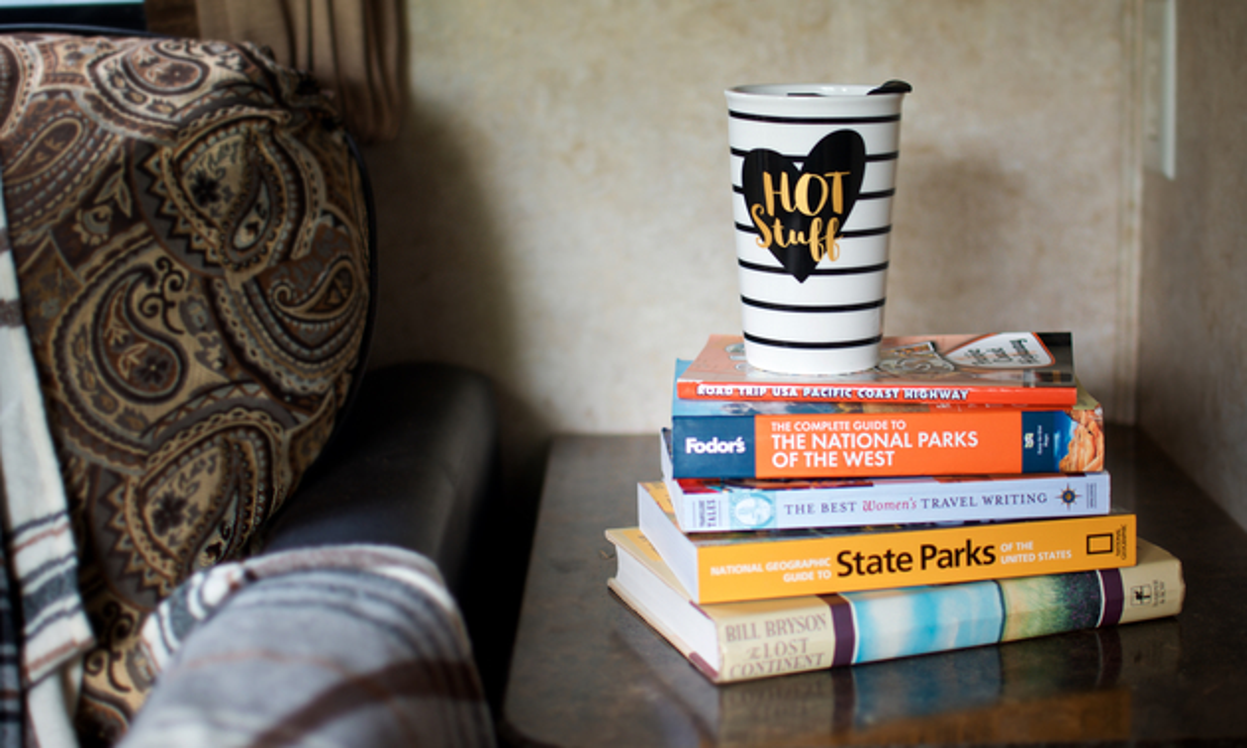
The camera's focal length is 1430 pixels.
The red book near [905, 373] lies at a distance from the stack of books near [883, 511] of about 8.3 cm.
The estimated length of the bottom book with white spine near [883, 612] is 25.9 cm.
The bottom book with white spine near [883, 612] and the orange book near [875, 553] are 3.0 cm apart.
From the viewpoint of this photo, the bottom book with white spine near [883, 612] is 68.2 cm away.
